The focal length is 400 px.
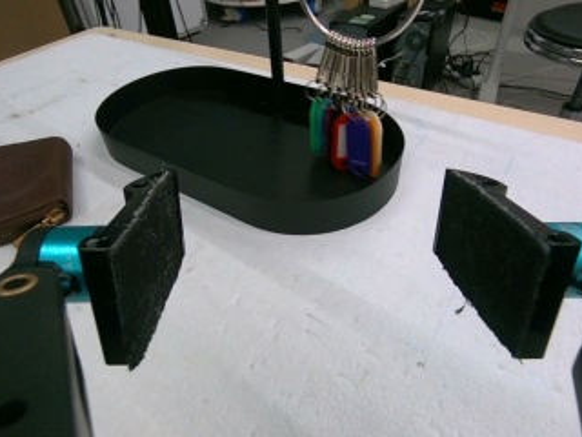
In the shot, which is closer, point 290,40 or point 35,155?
point 35,155

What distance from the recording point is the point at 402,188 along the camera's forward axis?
0.993ft

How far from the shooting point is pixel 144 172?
32.7cm

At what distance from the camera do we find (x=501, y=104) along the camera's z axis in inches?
64.39

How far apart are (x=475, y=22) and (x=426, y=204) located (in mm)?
2554

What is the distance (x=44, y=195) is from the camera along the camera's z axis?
0.28 m

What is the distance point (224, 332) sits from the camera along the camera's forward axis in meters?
0.22

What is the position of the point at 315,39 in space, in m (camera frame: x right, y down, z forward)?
(0.140, -1.035, 2.284)

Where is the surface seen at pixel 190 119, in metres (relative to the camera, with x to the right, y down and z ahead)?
(-0.104, -0.101, 0.400)

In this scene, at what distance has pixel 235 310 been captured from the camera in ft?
0.75

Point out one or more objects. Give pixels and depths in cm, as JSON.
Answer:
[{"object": "tray", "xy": [166, 137], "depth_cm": 37.6}, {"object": "tags", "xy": [348, 137], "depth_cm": 29.1}, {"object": "pouch", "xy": [6, 192], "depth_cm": 28.4}]

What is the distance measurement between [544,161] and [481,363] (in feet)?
0.65

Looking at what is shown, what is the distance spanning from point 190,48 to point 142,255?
0.61 m

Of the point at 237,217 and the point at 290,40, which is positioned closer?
the point at 237,217

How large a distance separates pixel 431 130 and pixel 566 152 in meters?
0.10

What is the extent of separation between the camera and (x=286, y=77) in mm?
490

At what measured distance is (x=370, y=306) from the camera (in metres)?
0.23

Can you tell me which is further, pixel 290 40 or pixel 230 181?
pixel 290 40
